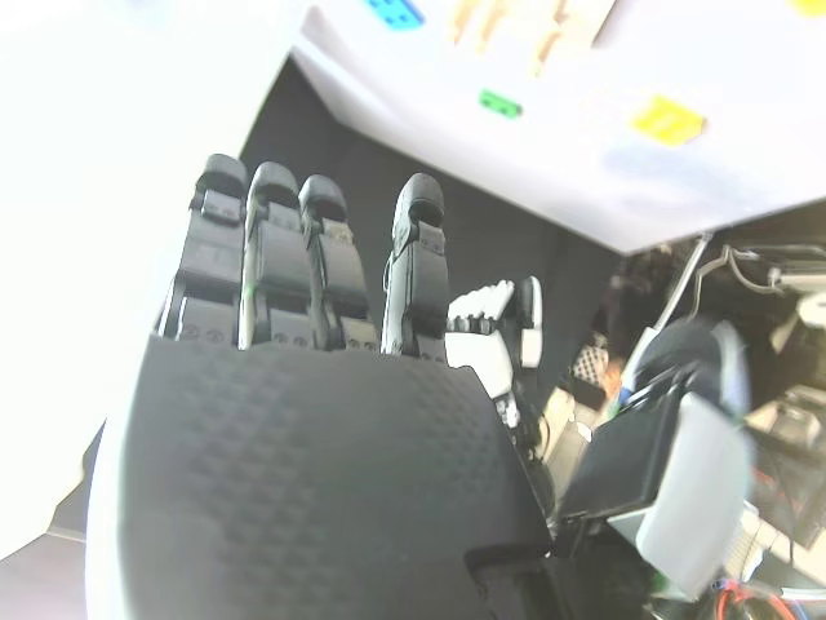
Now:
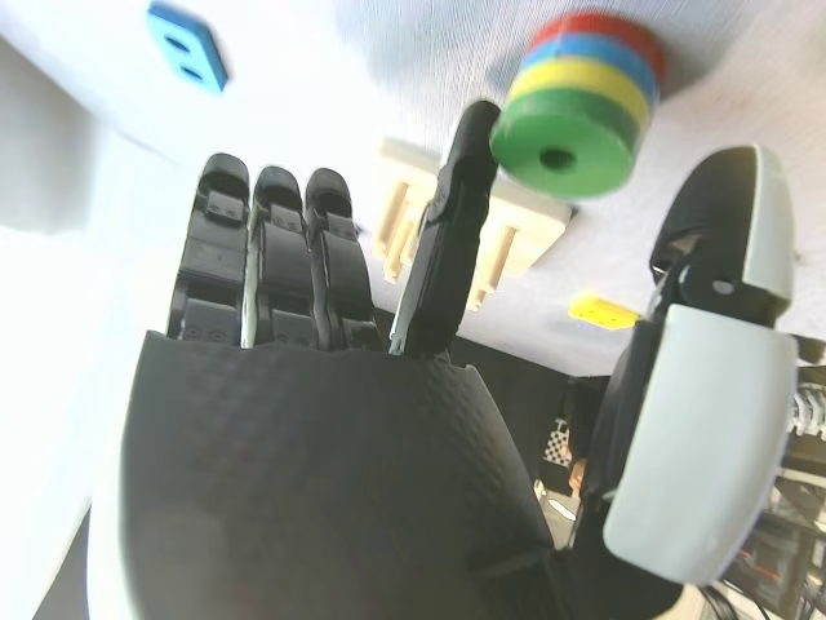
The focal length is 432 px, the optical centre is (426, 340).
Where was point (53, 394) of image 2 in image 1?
[130, 191]
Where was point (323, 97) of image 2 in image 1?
out of view
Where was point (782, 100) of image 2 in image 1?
out of view
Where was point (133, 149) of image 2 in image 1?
out of view
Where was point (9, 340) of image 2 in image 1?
[93, 125]
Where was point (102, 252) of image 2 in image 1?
[174, 44]
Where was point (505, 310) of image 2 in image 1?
[563, 142]
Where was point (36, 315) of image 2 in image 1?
[116, 104]
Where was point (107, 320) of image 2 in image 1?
[178, 122]
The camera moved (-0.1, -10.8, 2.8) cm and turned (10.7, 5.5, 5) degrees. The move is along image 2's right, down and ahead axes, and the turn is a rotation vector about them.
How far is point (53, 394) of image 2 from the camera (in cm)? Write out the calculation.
Same point in image 1: (130, 191)
Lens distortion: too large to triangulate
Depth by eye ≈ 44.7 cm
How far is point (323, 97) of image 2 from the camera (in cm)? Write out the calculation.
Same point in image 1: out of view, so can't triangulate
Depth by eye ≈ 20.8 cm
